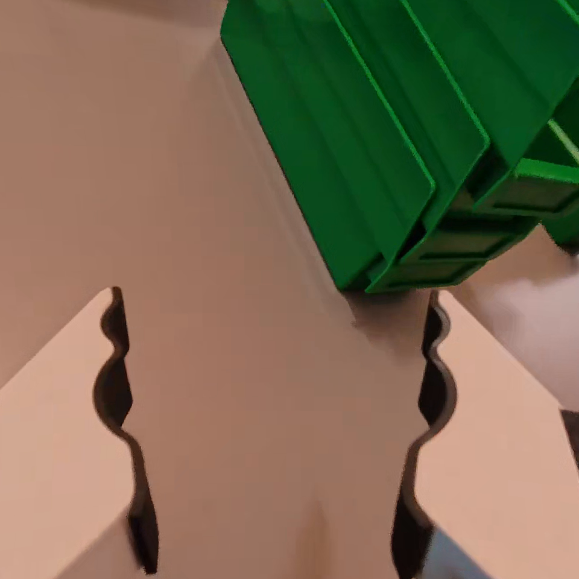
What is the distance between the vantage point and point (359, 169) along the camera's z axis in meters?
0.303

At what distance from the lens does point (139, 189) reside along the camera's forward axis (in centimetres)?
29.8

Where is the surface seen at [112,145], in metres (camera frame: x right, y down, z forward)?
(-0.110, -0.087, 0.307)

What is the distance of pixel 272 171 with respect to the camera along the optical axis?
1.219 feet

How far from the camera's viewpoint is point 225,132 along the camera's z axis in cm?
37.0

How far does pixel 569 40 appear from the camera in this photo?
0.205 m

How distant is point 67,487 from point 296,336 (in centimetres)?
22.5

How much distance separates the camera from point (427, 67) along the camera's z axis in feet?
0.857

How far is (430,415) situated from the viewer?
0.107 metres

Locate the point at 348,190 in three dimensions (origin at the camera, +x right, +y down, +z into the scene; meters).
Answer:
(0.036, -0.060, 0.316)

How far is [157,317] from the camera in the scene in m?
0.253

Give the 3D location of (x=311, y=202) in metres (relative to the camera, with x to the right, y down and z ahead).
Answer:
(0.014, -0.059, 0.350)

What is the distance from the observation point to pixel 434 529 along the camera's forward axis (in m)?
0.066

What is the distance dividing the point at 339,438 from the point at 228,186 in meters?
0.182
